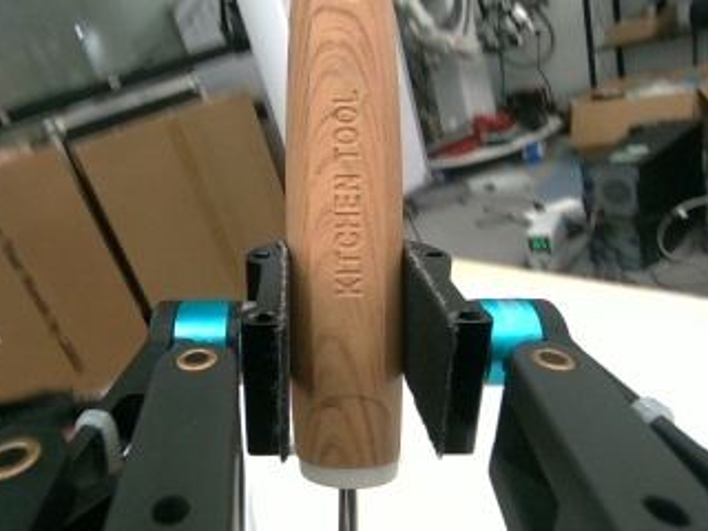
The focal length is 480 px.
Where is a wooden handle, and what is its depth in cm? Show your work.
Pixel: (344, 149)
Endpoints: (290, 244), (401, 244)
Apparent size = 401 - 290 = 111 px
True size ≈ 1.9 cm
Distance from the camera = focal length × true size / apparent size = 480 × 1.9 / 111 = 8.2 cm
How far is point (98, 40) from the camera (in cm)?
250.5
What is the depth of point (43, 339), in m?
1.831
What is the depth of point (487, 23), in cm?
276.6
